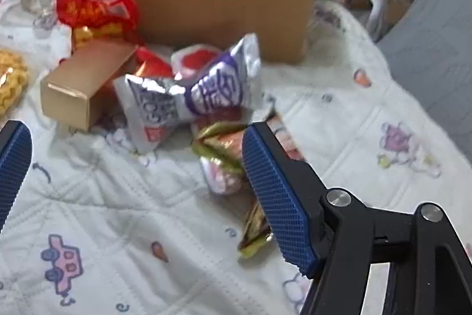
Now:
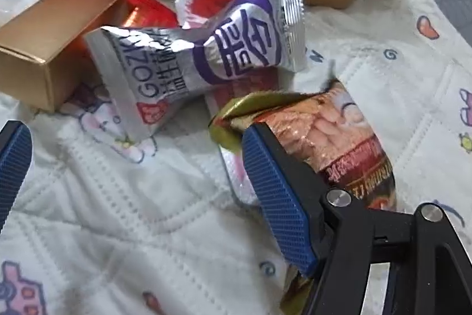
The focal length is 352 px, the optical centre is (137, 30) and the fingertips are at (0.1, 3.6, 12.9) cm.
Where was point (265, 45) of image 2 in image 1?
[232, 91]
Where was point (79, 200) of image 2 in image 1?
[107, 188]
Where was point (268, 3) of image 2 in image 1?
[235, 63]
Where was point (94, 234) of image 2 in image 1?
[118, 210]
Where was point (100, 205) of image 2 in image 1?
[123, 189]
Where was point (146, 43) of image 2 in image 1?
[154, 87]
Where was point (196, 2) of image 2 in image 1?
[186, 59]
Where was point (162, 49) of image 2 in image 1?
[164, 92]
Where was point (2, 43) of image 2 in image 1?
[57, 83]
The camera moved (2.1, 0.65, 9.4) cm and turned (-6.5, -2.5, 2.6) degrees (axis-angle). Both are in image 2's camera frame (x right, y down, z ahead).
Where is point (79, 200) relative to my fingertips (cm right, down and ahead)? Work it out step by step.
Same point in image 1: (107, 188)
Lens distortion: noticeable, but triangulation still works here
With the camera's turn undone = (107, 188) rotated by (6.5, 2.5, -2.6) degrees = (129, 143)
Shift in y = 143 - 200 = -57 px
Pixels from centre = 143 - 30 = 113 px
Depth = (focal length * move down - pixels from centre * move ahead) / shift = (352 * 0.65 - 113 * 9.4) / (-57) = (228.8 - 1062.2) / (-57) = -833.4 / (-57) = 14.6 cm
Right of the camera ~ -2.6 cm
Down from the camera ~ 7.8 cm
Offset = (right, down, depth) - fingertips = (-2.6, 7.8, 14.6) - (0.1, 3.6, 12.9) = (-2.7, 4.2, 1.7) cm
Between the fingers? no
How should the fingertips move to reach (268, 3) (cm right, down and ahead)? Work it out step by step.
Same point in image 1: (235, 63)
Lens distortion: too large to triangulate
Estimated depth ~ 17.8 cm
Right of the camera ~ 7.0 cm
Down from the camera ~ -1.4 cm
Offset = (right, down, depth) - fingertips = (7.0, -1.4, 17.8) - (0.1, 3.6, 12.9) = (6.9, -5.0, 4.9) cm
Between the fingers? no
